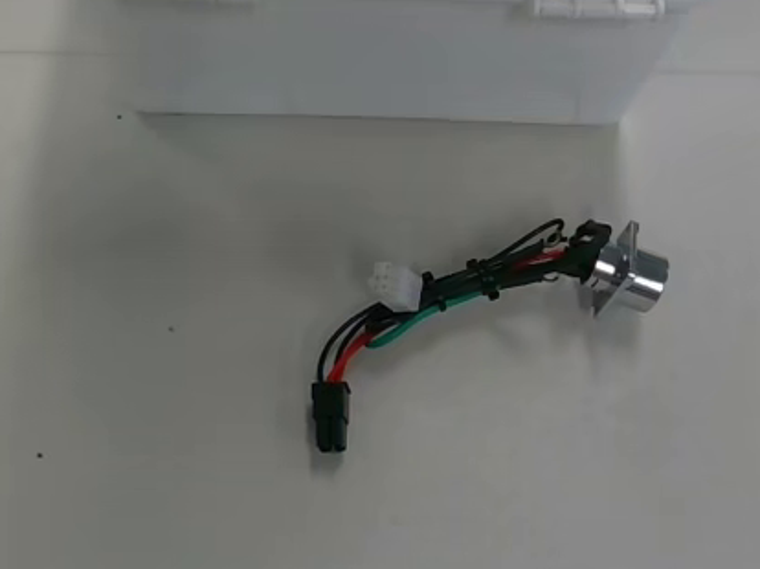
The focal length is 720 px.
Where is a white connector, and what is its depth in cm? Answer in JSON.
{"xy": [397, 287], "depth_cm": 28.2}
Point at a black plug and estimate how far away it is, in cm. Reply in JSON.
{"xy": [329, 404], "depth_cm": 28.1}
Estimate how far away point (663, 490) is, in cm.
29.4
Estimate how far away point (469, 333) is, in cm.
31.3
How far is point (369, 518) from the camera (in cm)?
27.9
